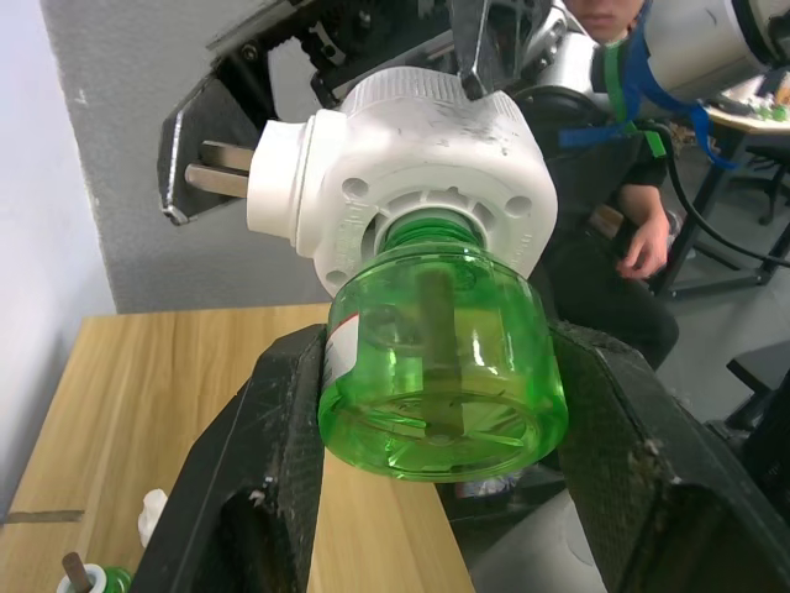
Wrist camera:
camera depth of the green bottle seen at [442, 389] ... 70 mm.
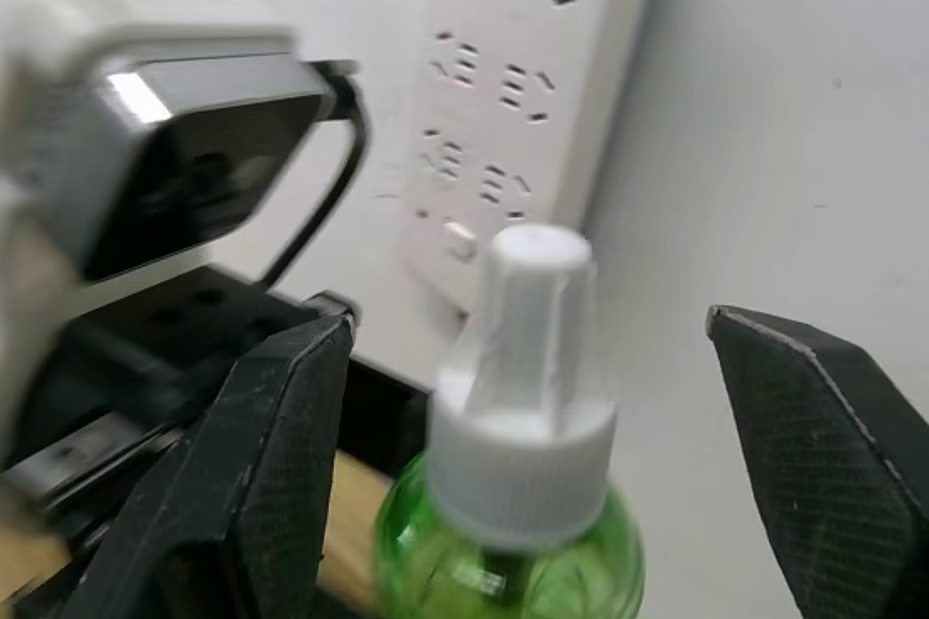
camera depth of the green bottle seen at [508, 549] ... 93 mm.
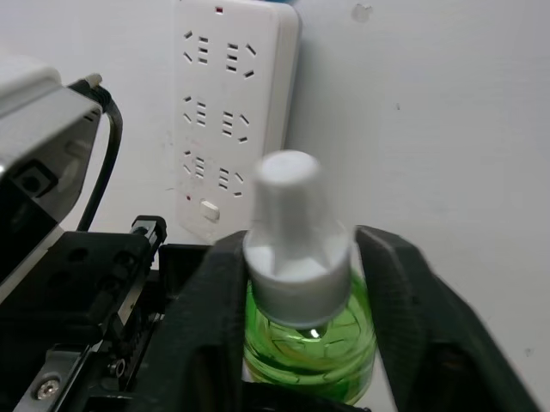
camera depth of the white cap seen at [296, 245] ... 78 mm.
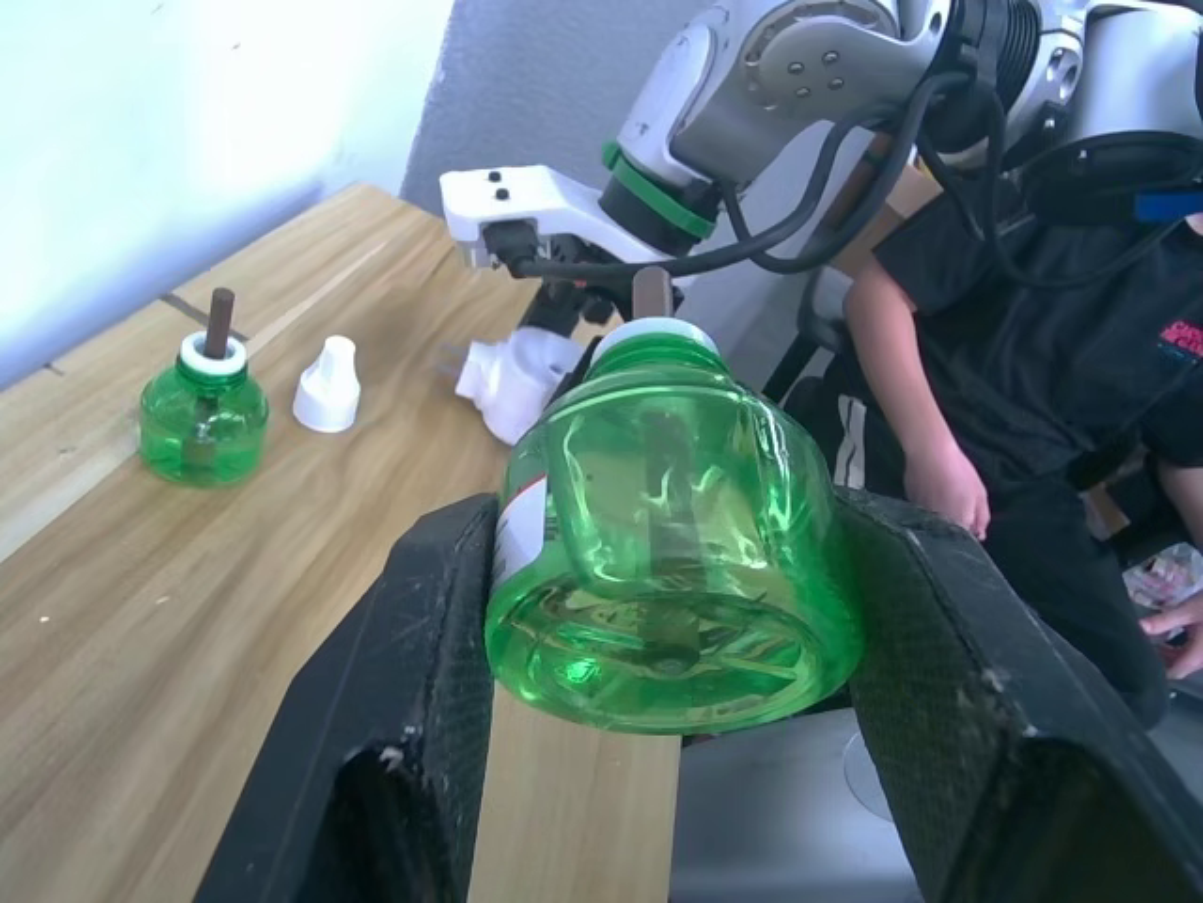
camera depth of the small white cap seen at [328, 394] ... 327 mm.
